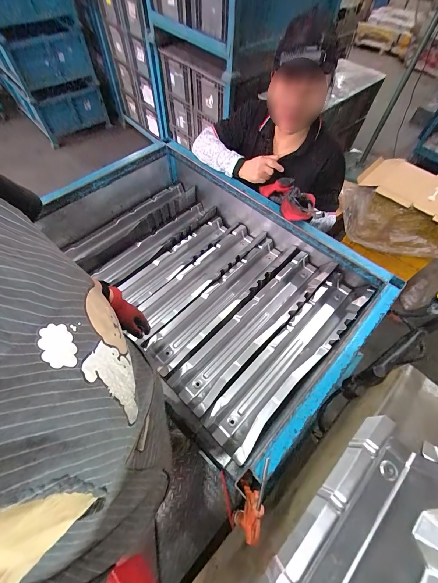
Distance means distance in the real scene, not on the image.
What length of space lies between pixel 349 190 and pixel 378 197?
17.5 cm

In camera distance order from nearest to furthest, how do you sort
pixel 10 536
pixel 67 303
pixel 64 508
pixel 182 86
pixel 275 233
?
pixel 10 536 < pixel 64 508 < pixel 67 303 < pixel 275 233 < pixel 182 86

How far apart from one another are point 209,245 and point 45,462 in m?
0.871

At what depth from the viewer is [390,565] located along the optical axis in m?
0.365

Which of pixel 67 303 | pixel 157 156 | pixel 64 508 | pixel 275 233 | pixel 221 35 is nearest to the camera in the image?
pixel 64 508

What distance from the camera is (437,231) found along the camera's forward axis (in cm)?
143.2

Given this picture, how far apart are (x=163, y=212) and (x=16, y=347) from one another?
95.5cm

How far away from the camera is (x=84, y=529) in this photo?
0.275 meters

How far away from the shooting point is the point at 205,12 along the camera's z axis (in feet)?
5.828

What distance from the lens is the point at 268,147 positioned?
102.1 centimetres

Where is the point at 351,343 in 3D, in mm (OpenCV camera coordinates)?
(314, 124, 608)

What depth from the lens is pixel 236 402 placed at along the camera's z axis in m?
0.642

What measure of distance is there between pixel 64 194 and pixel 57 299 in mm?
813

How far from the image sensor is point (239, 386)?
65.2 cm

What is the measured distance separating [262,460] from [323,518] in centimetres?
14.6

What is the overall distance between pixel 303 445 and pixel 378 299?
1.622 ft

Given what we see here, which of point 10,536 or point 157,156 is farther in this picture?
point 157,156

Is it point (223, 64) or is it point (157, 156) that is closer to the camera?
point (157, 156)

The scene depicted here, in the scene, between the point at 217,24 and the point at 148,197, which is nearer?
the point at 148,197

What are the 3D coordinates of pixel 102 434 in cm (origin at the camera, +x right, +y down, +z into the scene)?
(-10.0, 12.3, 22.0)

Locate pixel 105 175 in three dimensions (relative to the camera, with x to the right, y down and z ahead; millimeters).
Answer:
(-414, -422, 933)

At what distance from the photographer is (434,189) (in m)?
1.559

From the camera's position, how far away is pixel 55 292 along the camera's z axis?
24.4 centimetres
